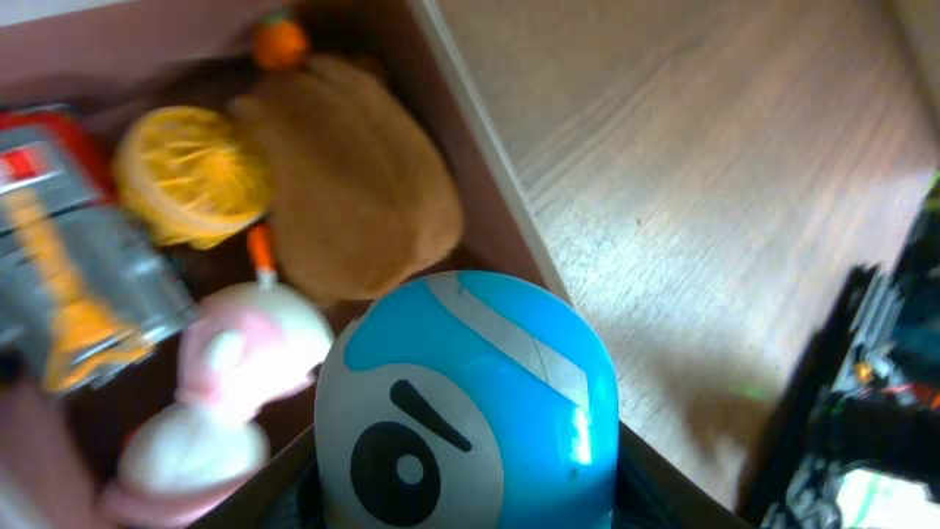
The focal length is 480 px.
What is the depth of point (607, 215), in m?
0.35
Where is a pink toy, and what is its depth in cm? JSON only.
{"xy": [256, 344], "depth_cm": 18.5}
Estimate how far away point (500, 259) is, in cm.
26.2
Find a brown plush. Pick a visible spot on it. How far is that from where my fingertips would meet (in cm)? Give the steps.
Where the fingertips would meet: at (466, 434), depth ≈ 9.5 cm
Brown plush: at (367, 219), depth ≈ 20.0 cm
Forward = object depth − fingertip depth = 20.0 − 9.5 = 10.5 cm
Right of the fingertips ≈ -4.2 cm
Down from the fingertips ≈ -5.3 cm
Total distance = √(forward² + right² + down²) = √(10.5² + (-4.2)² + (-5.3)²) = 12.5 cm
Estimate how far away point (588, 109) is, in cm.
35.2
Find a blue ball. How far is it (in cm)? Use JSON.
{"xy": [467, 423], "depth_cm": 6.7}
